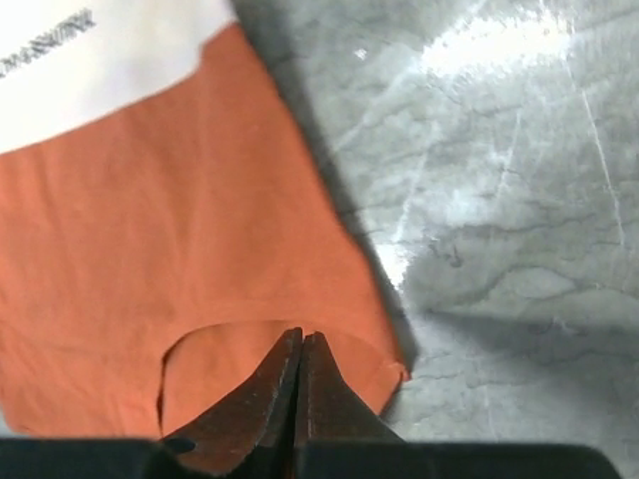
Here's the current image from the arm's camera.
If something struck the underwear at (121,199) on its left as seen in the photo, would the underwear at (121,199) move toward the middle or the edge of the frame?
(A) the middle (B) the edge
Answer: (A) the middle
If a hook dragged the orange fabric at (128,257) horizontally until it lined up with the picture's centre, would it move left or right?
(A) left (B) right
Answer: (B) right
